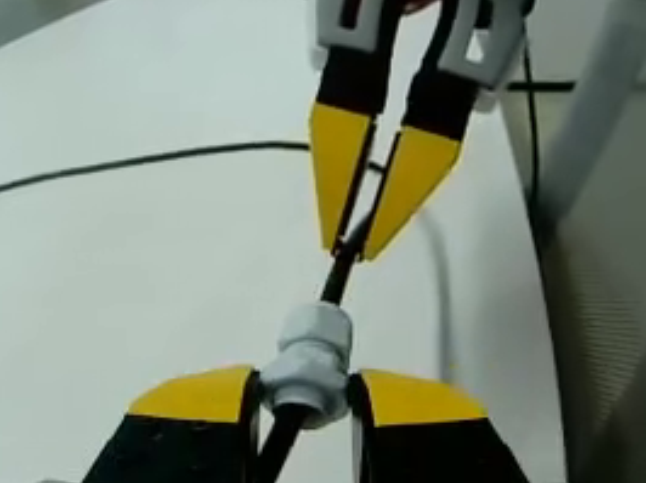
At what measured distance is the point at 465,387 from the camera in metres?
0.253

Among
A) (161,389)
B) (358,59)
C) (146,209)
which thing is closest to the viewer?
(161,389)

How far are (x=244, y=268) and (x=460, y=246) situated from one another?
5.80 inches

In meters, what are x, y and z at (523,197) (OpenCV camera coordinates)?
(0.155, -0.029, 0.376)

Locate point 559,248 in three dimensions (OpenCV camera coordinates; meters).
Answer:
(0.159, 0.010, 0.321)

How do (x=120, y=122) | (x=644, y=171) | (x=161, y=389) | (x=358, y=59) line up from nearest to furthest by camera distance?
(x=161, y=389) < (x=358, y=59) < (x=644, y=171) < (x=120, y=122)

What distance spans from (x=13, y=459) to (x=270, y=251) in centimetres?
22.1

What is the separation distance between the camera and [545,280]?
0.325m

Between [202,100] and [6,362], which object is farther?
[202,100]

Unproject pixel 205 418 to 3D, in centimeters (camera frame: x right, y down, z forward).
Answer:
(-2.1, 3.4, 9.0)

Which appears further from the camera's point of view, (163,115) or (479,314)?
(163,115)

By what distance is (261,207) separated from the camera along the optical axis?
40.7 cm

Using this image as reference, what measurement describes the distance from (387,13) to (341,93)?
3.8cm

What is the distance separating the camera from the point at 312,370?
114 millimetres

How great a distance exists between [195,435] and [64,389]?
227 mm

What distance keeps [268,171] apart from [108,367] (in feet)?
0.776

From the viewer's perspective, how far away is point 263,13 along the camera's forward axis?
1.007 m

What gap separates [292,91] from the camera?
0.614 m

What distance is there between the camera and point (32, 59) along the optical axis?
37.30 inches

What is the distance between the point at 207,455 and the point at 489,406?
0.196 metres

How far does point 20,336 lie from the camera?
30.1 cm

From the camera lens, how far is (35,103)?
69.3 cm

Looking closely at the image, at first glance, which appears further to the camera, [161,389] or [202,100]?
[202,100]
